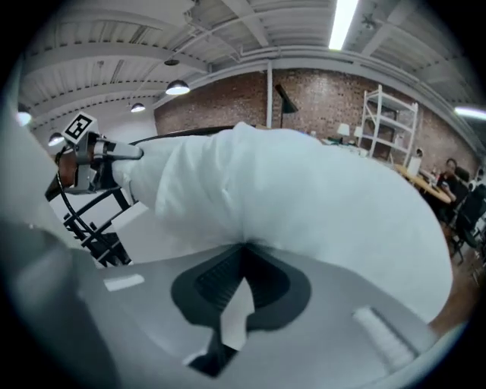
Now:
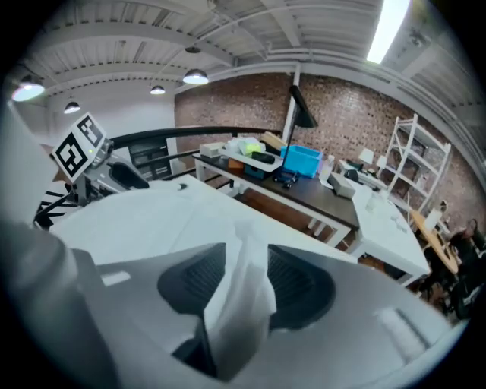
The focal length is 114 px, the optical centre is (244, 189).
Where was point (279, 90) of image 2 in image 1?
[256, 88]
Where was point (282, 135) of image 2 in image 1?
[267, 126]
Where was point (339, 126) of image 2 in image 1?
[315, 110]
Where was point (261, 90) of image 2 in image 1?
[239, 90]
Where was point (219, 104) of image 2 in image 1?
[200, 111]
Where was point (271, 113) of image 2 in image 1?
[252, 110]
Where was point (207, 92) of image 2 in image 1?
[187, 101]
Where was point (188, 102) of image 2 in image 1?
[169, 114]
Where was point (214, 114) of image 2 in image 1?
[197, 121]
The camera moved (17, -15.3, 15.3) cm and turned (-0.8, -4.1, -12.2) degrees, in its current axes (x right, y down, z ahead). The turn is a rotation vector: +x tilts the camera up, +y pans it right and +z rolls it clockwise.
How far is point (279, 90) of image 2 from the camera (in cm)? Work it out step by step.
Match in image 1: (256, 88)
Lens distortion: too large to triangulate
Estimated depth ≈ 204.8 cm
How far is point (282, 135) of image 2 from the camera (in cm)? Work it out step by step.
Match in image 1: (267, 126)
Lens distortion: small
With the camera's turn undone = (267, 126) rotated by (0.8, 4.1, 12.2) degrees = (289, 130)
Disparity in x = 289 − 282 = 7 px, too small to triangulate
Estimated depth ≈ 233.3 cm
